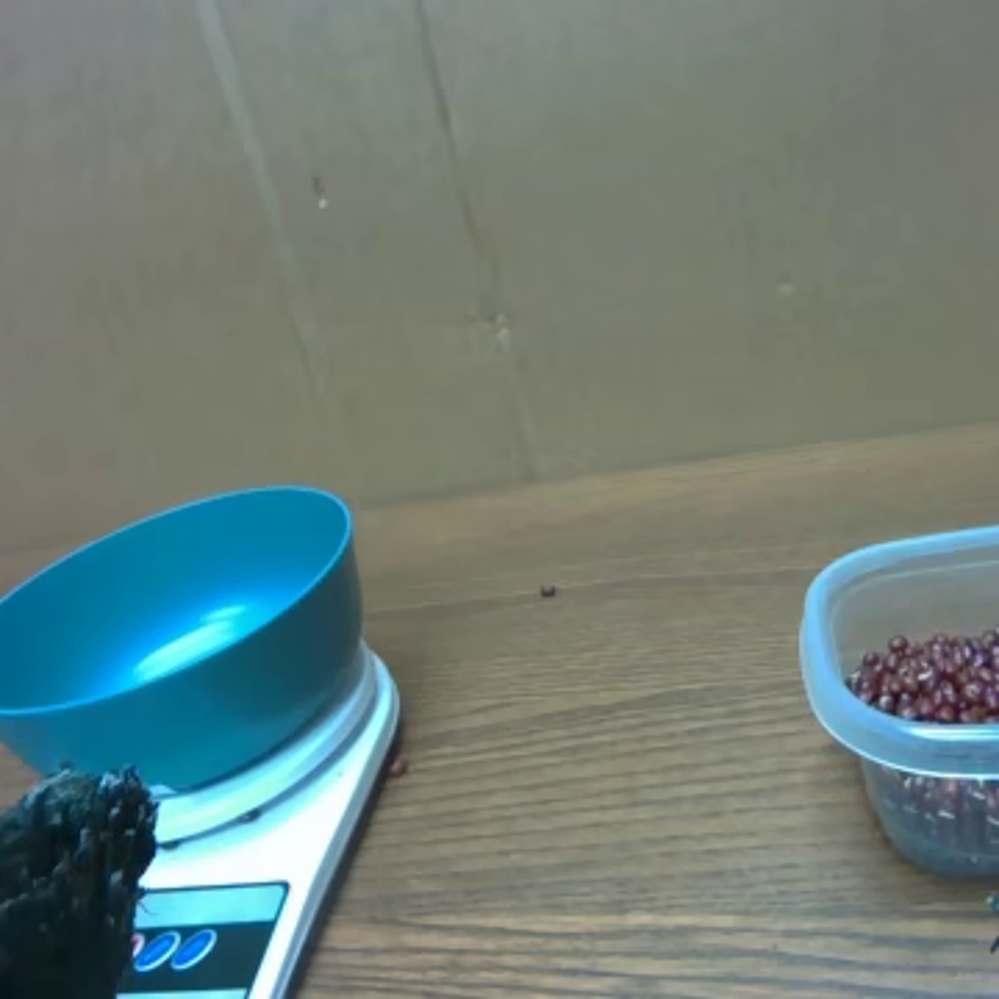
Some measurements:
Pushing the blue bowl near (226, 570) from its left side in the image, would it travel toward the edge or the middle of the photo?
the middle
Going by the picture, should the white scale near (256, 833) be shifted left or right to make it less off-centre?
right
